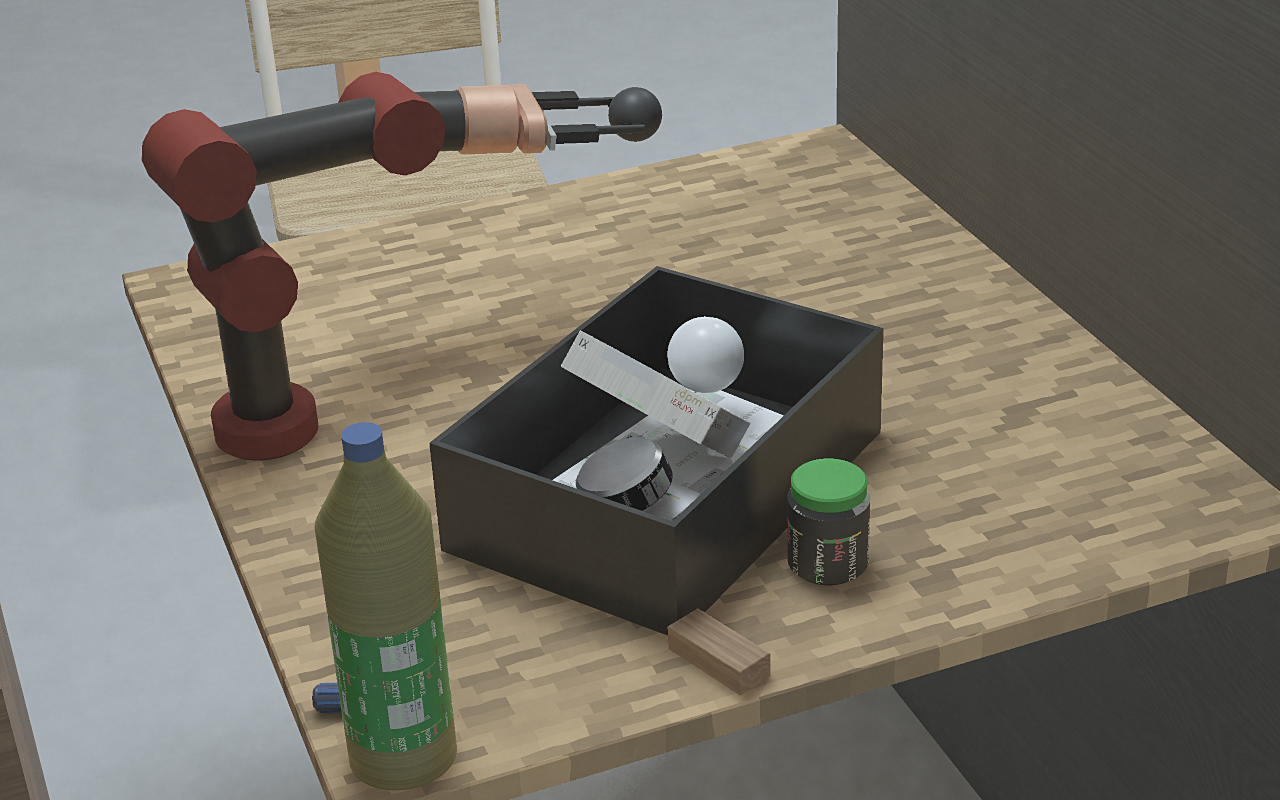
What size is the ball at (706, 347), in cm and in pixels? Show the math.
Real size ~ 7.1 cm
Edge pixels: (706, 317), (706, 392)
Size in pixels = 392 - 317 = 75 px
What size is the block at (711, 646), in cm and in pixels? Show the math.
Real size ~ 9.4 cm
Edge pixels: (674, 622), (763, 680)
Size in pixels = sqrt((763 - 674)**2 + (680 - 622)**2) = 106 px
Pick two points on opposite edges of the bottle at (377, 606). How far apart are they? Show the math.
Real size ~ 8.6 cm
Edge pixels: (327, 614), (440, 597)
Size in pixels = sqrt((440 - 327)**2 + (614 - 597)**2) = 114 px
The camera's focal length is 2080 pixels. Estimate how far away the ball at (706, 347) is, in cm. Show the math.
Distance = focal length * real size / size in pixels = 2080 * 7.1 / 75 = 196.9 cm
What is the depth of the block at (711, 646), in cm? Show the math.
Distance = focal length * real size / size in pixels = 2080 * 9.4 / 106 = 184.5 cm
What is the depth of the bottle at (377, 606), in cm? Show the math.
Distance = focal length * real size / size in pixels = 2080 * 8.6 / 114 = 156.9 cm
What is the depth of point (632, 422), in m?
2.097
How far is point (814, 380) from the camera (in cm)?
207.7
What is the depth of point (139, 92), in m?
4.879
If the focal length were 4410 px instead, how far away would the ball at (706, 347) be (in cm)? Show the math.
Distance = focal length * real size / size in pixels = 4410 * 7.1 / 75 = 417.5 cm
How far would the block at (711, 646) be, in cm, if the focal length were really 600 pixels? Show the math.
Distance = focal length * real size / size in pixels = 600 * 9.4 / 106 = 53.2 cm
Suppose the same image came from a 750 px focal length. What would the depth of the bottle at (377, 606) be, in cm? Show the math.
Distance = focal length * real size / size in pixels = 750 * 8.6 / 114 = 56.6 cm
